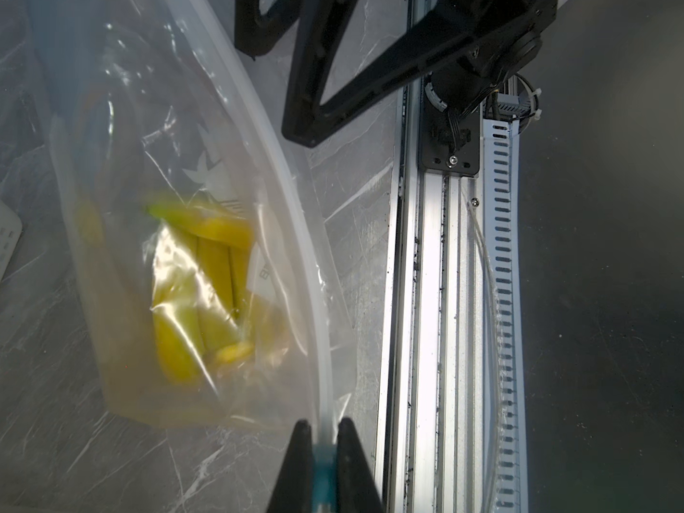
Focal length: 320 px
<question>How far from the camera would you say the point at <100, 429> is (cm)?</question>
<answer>28.8</answer>
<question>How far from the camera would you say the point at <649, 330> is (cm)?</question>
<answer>38.1</answer>
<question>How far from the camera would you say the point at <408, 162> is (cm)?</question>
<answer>37.9</answer>
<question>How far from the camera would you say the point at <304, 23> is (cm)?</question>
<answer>9.7</answer>
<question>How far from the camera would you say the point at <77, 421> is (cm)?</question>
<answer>28.6</answer>
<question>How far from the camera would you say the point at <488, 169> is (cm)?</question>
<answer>39.0</answer>
